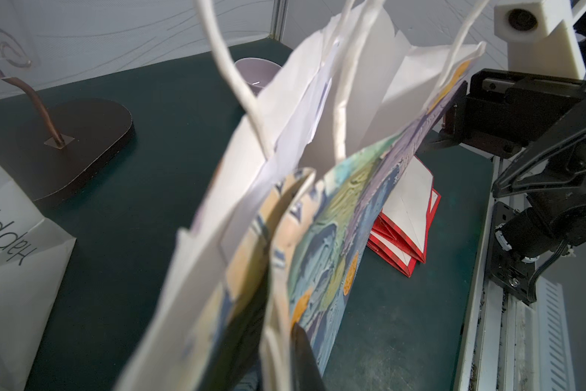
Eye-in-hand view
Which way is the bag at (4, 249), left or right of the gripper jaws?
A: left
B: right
A
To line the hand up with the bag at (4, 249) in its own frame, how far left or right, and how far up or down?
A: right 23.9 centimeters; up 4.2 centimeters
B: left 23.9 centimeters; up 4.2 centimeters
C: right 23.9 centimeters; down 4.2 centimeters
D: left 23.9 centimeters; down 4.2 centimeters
D
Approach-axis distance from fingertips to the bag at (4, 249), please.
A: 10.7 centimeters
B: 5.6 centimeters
A
